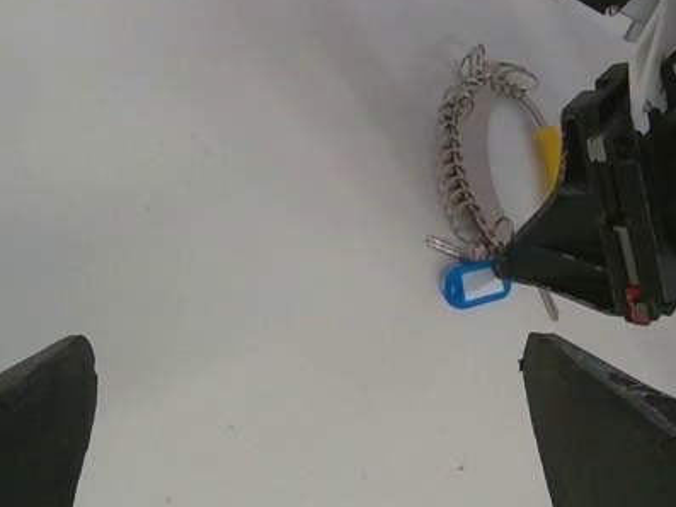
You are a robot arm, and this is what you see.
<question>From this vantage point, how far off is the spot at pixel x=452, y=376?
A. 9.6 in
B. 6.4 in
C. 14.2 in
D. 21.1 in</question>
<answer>C</answer>
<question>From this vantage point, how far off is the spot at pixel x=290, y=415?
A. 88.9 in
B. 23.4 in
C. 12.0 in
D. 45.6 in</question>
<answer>C</answer>
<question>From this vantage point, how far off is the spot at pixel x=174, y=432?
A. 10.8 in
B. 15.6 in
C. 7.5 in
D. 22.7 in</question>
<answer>A</answer>
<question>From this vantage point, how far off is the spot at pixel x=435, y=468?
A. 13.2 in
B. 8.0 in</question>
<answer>A</answer>
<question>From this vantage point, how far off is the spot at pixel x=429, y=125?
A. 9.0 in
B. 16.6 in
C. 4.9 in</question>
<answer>B</answer>
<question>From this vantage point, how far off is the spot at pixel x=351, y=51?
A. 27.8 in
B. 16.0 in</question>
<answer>B</answer>
